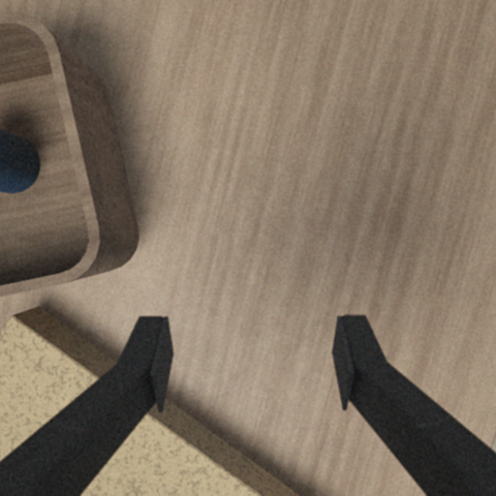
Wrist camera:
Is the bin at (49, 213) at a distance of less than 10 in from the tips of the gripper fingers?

yep

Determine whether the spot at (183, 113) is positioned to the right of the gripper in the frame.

nope

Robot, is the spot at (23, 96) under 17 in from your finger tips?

yep

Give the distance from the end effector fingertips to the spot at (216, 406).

About 6.4 in straight-line.

